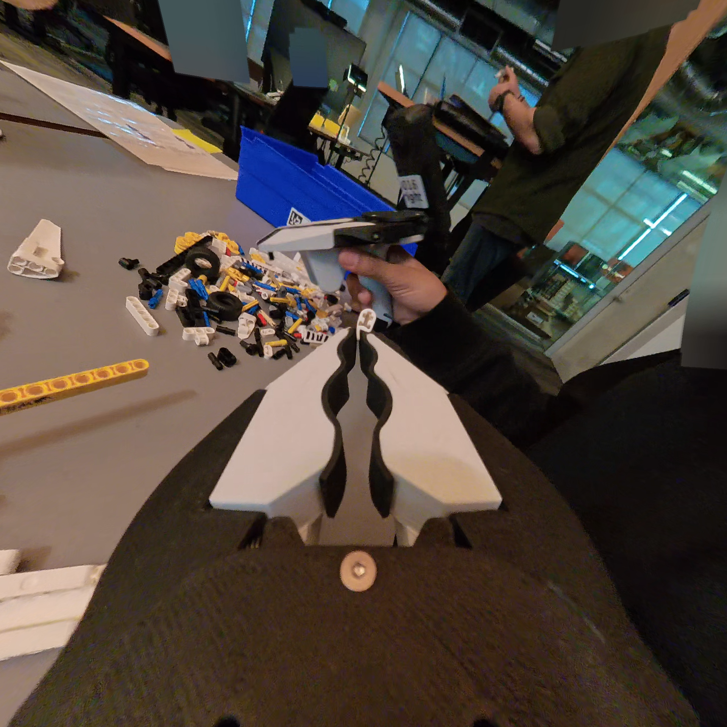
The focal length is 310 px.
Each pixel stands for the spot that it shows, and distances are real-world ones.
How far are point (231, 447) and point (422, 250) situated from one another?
113.6 centimetres

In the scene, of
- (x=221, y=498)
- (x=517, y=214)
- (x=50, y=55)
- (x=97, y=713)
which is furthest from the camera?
(x=50, y=55)

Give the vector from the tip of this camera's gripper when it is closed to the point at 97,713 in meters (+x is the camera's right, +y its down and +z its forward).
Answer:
(-0.032, 0.057, -0.116)

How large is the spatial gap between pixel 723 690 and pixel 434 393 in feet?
0.64

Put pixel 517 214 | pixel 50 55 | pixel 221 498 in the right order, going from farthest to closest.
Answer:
pixel 50 55 → pixel 517 214 → pixel 221 498

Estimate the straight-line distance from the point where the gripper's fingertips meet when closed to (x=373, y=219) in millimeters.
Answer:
184

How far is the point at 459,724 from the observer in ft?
0.12

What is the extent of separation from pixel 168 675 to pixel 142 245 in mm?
363

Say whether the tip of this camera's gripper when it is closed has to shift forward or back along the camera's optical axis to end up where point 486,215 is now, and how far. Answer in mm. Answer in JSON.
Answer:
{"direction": "forward", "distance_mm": 1136}

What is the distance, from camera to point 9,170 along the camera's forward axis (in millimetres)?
288

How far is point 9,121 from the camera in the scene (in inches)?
13.84

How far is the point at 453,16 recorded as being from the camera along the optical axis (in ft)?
14.32

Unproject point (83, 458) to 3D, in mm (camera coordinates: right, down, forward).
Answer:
(-141, 48, 154)

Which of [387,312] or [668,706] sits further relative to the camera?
[387,312]

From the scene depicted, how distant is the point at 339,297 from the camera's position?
17.04 inches

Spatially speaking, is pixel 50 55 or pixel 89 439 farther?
pixel 50 55

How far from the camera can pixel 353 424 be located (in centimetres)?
26.6

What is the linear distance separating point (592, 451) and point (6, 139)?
2.110 ft

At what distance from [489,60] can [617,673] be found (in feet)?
22.47

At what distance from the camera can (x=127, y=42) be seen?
5.525 ft

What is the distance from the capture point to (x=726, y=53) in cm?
240.6

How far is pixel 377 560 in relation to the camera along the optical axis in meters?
0.05

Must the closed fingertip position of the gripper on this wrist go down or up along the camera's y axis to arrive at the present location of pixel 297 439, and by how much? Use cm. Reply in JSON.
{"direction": "down", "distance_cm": 3.4}

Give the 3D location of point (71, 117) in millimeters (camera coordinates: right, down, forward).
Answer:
(-421, -355, 440)

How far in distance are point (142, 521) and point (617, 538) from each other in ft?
0.85

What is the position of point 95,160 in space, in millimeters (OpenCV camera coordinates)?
(-336, -255, 383)

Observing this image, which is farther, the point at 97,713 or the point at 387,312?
the point at 387,312
